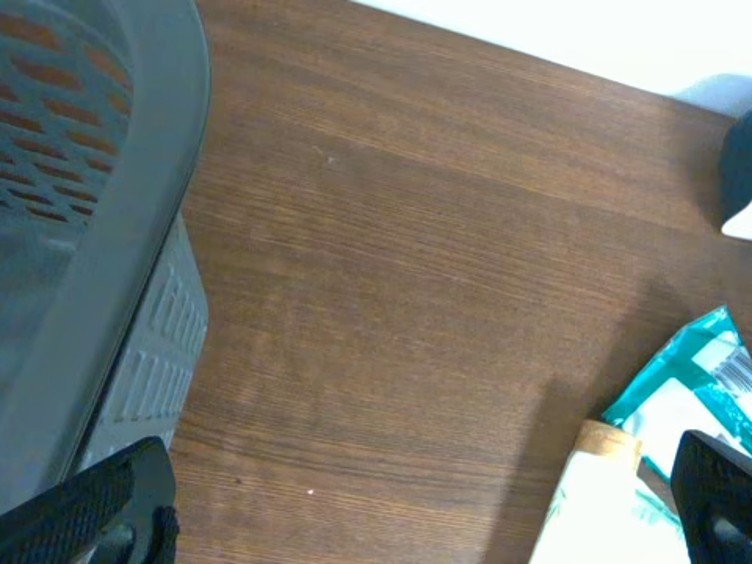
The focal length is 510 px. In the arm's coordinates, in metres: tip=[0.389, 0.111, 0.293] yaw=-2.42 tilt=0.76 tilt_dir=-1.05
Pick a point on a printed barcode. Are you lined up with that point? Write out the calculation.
Printed barcode: at (740, 376)
Spot straight below the gripper: (348, 440)
Offset right in the image ≈ 0.315 m
Offset up in the image ≈ 0.053 m
Image right, in the arm's axes = (cos(yaw), sin(yaw)) = (cos(-2.42), sin(-2.42)) = (-0.751, -0.661)
Image up, in the arm's axes = (-sin(yaw), cos(yaw)) = (0.661, -0.751)
Move = offset right · image right + offset up · image up = 0.315 · (-0.751, -0.661) + 0.053 · (0.661, -0.751) = (-0.202, -0.248) m
Target = tip + move = (0.389, 0.111) + (-0.202, -0.248) = (0.187, -0.137) m
Distance to move = √((-0.202)² + (-0.248)²) = 0.320 m
Lined up (within 0.02 m)? 0.320 ≥ 0.02, so no
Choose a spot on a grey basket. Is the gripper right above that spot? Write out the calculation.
Grey basket: at (68, 80)
Spot straight below the gripper: (348, 440)
Offset right in the image ≈ -0.129 m
Offset up in the image ≈ 0.141 m
Image right, in the arm's axes = (cos(yaw), sin(yaw)) = (cos(-2.42), sin(-2.42)) = (-0.751, -0.661)
Image up, in the arm's axes = (-sin(yaw), cos(yaw)) = (0.661, -0.751)
Move = offset right · image right + offset up · image up = -0.129 · (-0.751, -0.661) + 0.141 · (0.661, -0.751) = (0.190, -0.021) m
Target = tip + move = (0.389, 0.111) + (0.190, -0.021) = (0.579, 0.090) m
Distance to move = √(0.190² + (-0.021)²) = 0.191 m
Lined up (within 0.02 m)? 0.191 ≥ 0.02, so no
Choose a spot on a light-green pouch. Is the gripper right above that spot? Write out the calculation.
Light-green pouch: at (701, 390)
Spot straight below the gripper: (348, 440)
Offset right in the image ≈ 0.279 m
Offset up in the image ≈ 0.041 m
Image right, in the arm's axes = (cos(yaw), sin(yaw)) = (cos(-2.42), sin(-2.42)) = (-0.751, -0.661)
Image up, in the arm's axes = (-sin(yaw), cos(yaw)) = (0.661, -0.751)
Move = offset right · image right + offset up · image up = 0.279 · (-0.751, -0.661) + 0.041 · (0.661, -0.751) = (-0.182, -0.215) m
Target = tip + move = (0.389, 0.111) + (-0.182, -0.215) = (0.207, -0.104) m
Distance to move = √((-0.182)² + (-0.215)²) = 0.282 m
Lined up (within 0.02 m)? 0.282 ≥ 0.02, so no
